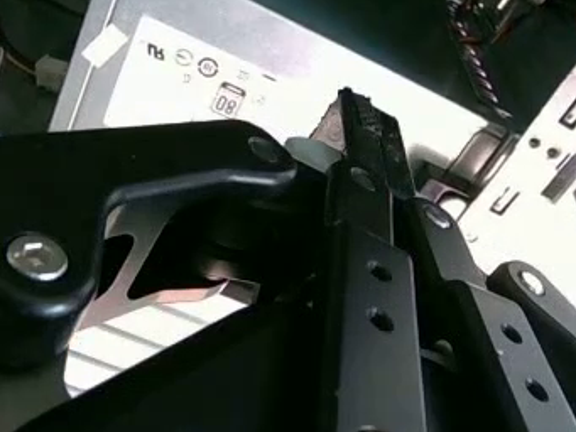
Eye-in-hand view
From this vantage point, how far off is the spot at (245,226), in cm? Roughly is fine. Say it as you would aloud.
Eleven centimetres.
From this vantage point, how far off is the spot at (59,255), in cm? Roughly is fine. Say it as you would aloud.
Eight centimetres.
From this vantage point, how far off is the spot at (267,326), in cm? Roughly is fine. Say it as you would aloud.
Nine centimetres.
